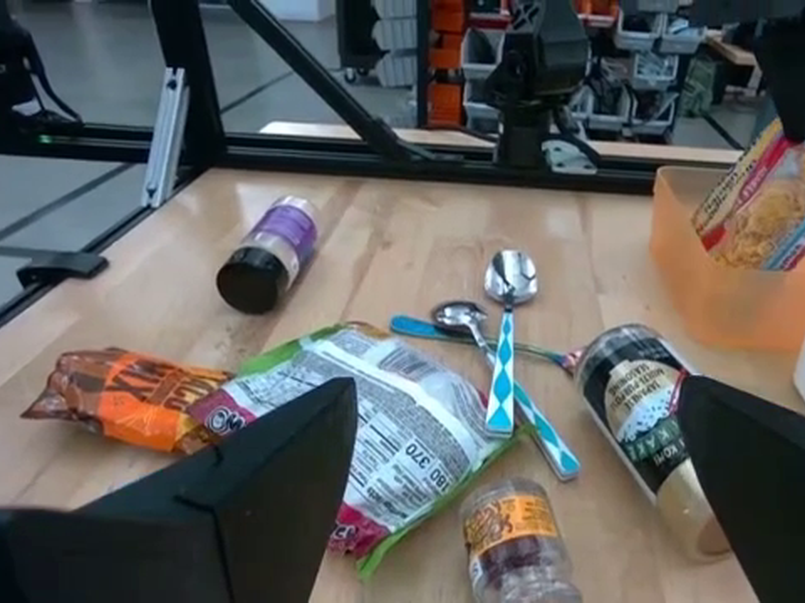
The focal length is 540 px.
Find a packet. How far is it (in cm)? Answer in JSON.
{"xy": [760, 218], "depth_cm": 37.6}
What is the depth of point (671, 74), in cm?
198.3
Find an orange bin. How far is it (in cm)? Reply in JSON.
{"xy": [742, 307], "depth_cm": 35.8}
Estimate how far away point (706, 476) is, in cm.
9.6
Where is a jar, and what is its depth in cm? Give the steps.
Location: (519, 558)
Opposite edges: (470, 565), (559, 535)
Size in pixels = √((559 - 470)² + (565 - 535)²) = 94 px
Actual size ≈ 3.7 cm
Distance = focal length · actual size / size in pixels = 540 · 3.7 / 94 = 21.3 cm
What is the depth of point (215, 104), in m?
0.60
